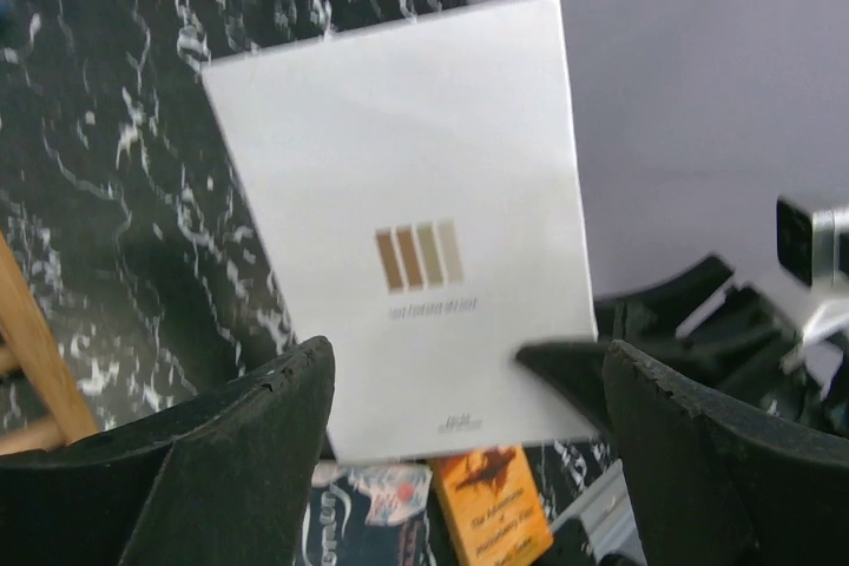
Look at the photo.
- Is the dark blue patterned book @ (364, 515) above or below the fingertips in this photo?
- Below.
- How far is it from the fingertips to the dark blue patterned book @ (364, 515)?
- 30.8 centimeters.
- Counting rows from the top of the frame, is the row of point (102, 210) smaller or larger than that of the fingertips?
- Smaller.
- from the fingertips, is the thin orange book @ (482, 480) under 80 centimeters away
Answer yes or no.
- Yes.
